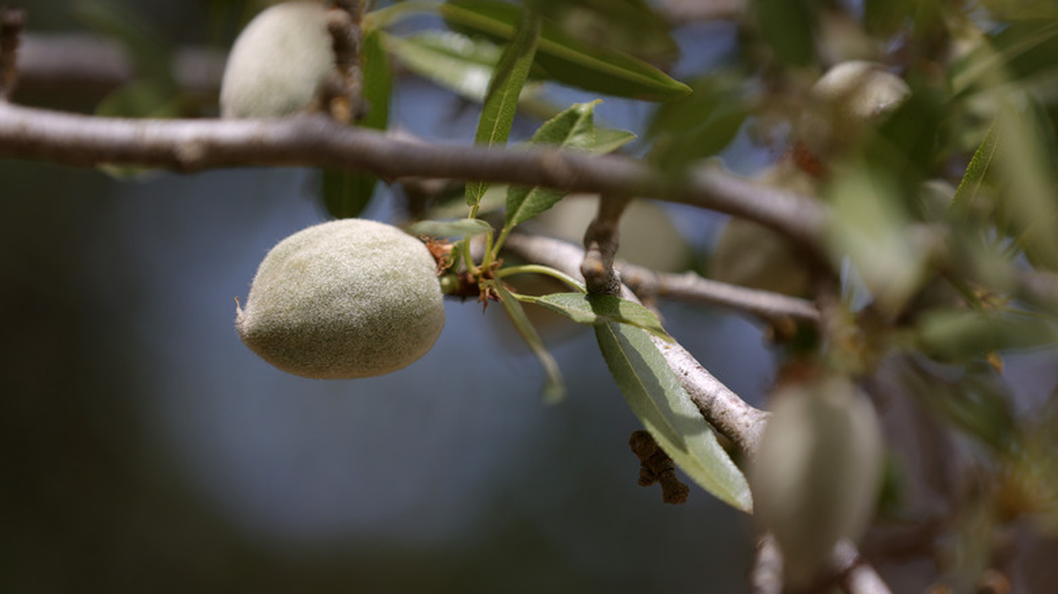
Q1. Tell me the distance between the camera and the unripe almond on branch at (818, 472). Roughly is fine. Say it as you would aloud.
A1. Seventeen centimetres.

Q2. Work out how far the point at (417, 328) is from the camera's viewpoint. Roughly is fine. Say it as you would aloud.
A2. Twenty-four centimetres.

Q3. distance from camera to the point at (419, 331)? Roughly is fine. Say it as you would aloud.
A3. Twenty-four centimetres.

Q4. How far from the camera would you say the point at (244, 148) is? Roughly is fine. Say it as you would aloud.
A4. Twenty-four centimetres.

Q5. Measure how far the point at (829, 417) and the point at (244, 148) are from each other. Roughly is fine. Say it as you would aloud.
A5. Thirteen centimetres.

